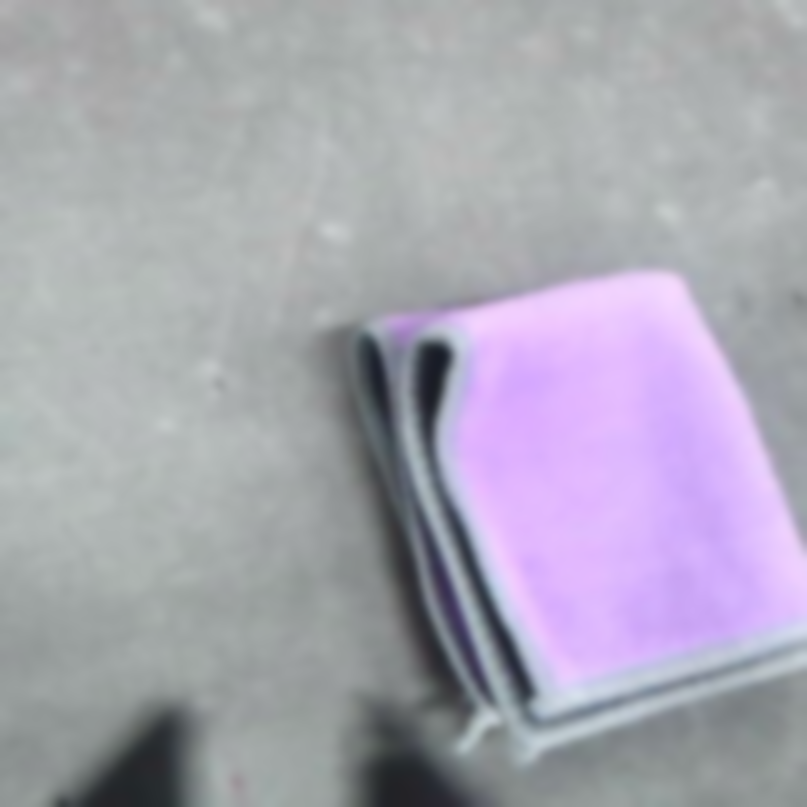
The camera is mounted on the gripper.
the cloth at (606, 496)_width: 4.4 inches
